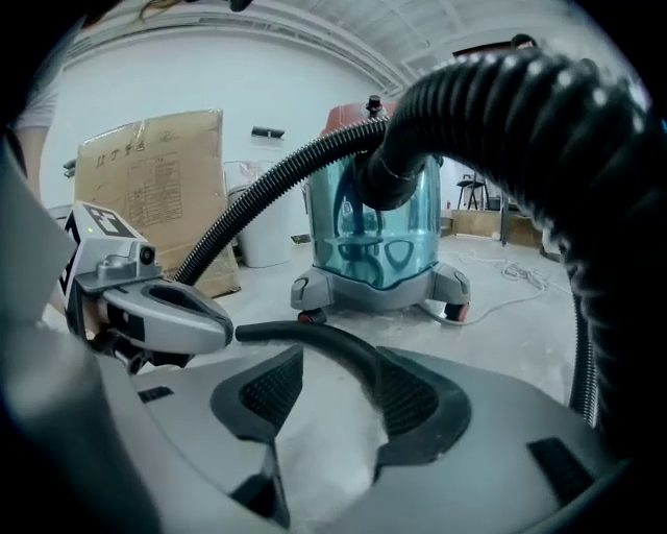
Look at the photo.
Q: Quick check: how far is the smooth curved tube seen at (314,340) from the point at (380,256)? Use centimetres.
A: 16.8
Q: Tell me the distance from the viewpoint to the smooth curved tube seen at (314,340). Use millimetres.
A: 231
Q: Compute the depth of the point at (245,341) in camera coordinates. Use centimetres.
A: 26.3
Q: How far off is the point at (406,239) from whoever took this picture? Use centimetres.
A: 23.4
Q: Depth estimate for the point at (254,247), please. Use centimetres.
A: 76.5
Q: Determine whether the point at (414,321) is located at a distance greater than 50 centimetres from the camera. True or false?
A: False
